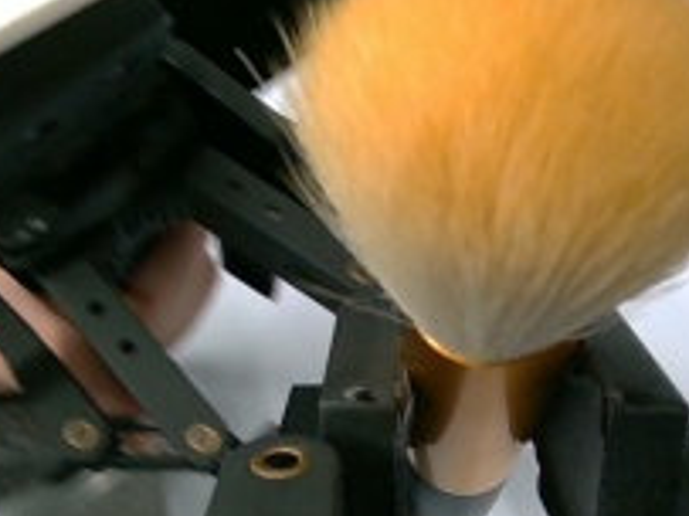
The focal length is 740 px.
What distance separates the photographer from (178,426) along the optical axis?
0.487 feet

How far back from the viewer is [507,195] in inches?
2.43

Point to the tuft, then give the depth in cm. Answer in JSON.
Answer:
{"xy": [527, 120], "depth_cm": 6.0}

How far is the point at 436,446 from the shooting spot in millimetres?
95

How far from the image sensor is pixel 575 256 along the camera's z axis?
6.4cm

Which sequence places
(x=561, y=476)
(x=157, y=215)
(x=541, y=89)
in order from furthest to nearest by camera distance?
(x=157, y=215) > (x=561, y=476) > (x=541, y=89)

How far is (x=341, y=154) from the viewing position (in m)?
0.068

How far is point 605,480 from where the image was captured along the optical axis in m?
0.072

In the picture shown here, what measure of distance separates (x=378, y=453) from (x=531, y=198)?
1.24 inches

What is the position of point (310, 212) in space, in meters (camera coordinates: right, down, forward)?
(-0.008, -0.011, 0.179)

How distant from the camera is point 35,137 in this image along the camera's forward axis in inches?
6.16

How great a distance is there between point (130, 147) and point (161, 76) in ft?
0.065

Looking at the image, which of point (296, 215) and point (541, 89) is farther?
point (296, 215)

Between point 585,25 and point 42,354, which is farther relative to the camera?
point 42,354

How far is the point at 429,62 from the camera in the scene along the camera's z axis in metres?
0.063

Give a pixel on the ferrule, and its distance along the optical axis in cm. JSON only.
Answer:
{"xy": [466, 429], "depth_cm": 9.0}

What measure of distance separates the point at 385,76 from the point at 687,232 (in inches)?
1.19

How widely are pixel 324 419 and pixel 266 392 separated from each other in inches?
10.02

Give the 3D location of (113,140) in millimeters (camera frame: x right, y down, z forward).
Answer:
(-52, -26, 172)
